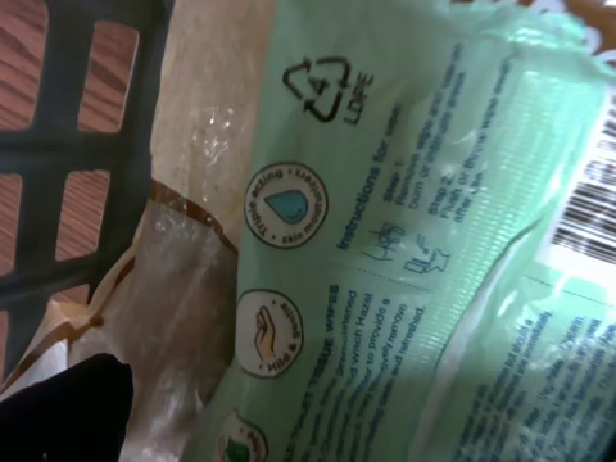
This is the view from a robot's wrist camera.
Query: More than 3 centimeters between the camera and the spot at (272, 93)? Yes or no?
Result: Yes.
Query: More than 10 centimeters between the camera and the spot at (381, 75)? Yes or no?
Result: No.
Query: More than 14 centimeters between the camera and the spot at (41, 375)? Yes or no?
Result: No.
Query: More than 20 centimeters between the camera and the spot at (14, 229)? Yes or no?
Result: No.
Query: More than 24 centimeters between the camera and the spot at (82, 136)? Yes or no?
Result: No.
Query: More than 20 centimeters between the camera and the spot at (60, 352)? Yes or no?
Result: No.
